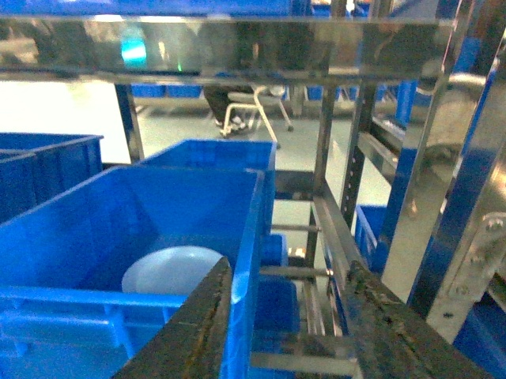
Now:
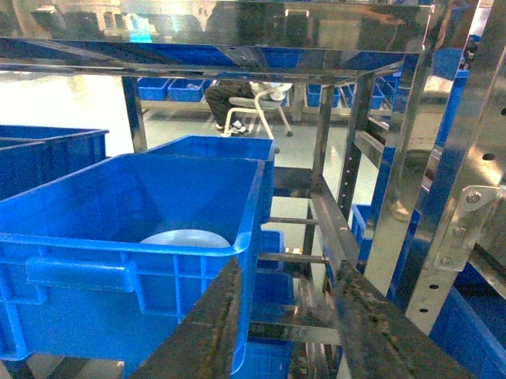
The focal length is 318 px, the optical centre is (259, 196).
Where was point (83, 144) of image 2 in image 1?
[77, 151]
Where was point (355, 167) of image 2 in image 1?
[359, 169]
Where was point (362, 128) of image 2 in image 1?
[365, 130]
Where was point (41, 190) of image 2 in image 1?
[24, 218]
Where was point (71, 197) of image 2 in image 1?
[59, 221]
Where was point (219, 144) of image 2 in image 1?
[217, 148]
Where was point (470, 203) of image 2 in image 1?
[490, 232]
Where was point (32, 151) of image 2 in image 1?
[21, 164]
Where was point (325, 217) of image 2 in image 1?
[328, 224]
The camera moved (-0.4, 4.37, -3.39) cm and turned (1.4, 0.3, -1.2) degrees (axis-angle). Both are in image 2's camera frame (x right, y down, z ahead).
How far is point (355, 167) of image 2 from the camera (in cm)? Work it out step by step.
Same point in image 1: (359, 169)
Lens distortion: small
Corrected for the turn = (359, 169) rotated by (-1.4, -0.3, 1.2) degrees = (357, 179)
Disparity in y = 179 − 167 = 12 px
Pixels from centre = 179 − 196 = -17 px
Depth = (focal length × move down − pixels from centre × move ahead) / disparity = (318 × 4.37 − (-17) × (-3.39)) / 12 = (1389.66 − 57.63) / 12 = 1332.03 / 12 = 111.0 cm
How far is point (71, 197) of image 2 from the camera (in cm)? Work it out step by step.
Same point in image 1: (59, 221)
Lens distortion: small
Corrected for the turn = (59, 221) rotated by (-1.4, -0.3, 1.2) degrees = (56, 225)
Disparity in y = 225 − 197 = 28 px
Pixels from centre = 225 − 196 = 29 px
Depth = (focal length × move down − pixels from centre × move ahead) / disparity = (318 × 4.37 − 29 × (-3.39)) / 28 = (1389.66 − (-98.31)) / 28 = 1487.97 / 28 = 53.1 cm
